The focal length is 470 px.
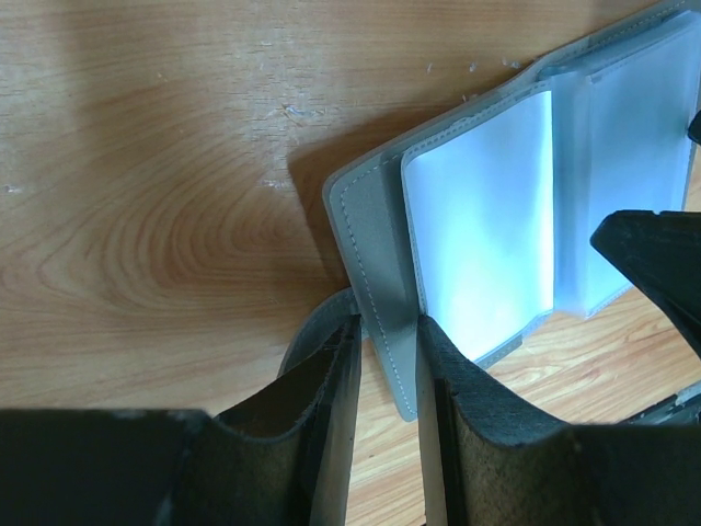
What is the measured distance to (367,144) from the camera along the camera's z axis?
128 millimetres

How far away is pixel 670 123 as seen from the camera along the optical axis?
15.5 centimetres

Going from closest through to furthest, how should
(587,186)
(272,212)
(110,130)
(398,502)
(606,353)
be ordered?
(110,130), (272,212), (587,186), (398,502), (606,353)

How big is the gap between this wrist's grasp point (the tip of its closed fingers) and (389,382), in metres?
0.025

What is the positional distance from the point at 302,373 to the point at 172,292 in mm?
47

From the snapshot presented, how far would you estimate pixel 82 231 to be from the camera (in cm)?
10.8

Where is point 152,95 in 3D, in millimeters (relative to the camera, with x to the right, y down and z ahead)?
(-41, -35, 102)

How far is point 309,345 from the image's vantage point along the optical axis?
0.142 metres

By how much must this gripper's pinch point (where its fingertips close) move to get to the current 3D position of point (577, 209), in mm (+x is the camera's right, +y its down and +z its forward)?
(64, -37, 3)

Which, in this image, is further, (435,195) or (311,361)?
(435,195)

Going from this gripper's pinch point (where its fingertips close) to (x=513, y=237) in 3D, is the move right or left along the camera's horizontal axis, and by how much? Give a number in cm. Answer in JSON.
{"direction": "right", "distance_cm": 4.2}

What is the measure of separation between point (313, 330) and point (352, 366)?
0.107ft

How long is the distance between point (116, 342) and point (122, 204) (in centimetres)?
3.6

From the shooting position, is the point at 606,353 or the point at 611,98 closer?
the point at 611,98

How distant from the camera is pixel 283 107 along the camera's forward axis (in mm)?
115

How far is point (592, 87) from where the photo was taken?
0.427 ft

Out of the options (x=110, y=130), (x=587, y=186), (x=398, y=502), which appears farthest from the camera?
(x=398, y=502)

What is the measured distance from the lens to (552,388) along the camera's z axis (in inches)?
9.00

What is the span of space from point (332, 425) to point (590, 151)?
0.118 metres

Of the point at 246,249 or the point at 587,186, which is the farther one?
the point at 587,186

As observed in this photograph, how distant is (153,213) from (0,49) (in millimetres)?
39

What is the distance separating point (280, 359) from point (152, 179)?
0.214 feet

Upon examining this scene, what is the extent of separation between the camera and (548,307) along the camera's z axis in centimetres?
18.0

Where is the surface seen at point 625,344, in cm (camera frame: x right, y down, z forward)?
(15.0, 4.5, 24.5)

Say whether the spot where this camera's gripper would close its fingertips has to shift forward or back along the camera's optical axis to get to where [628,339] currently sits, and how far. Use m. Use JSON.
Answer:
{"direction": "forward", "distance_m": 0.093}

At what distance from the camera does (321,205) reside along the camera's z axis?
13.0 cm

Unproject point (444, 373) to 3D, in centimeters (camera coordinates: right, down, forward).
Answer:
(1.9, 2.2, 9.4)
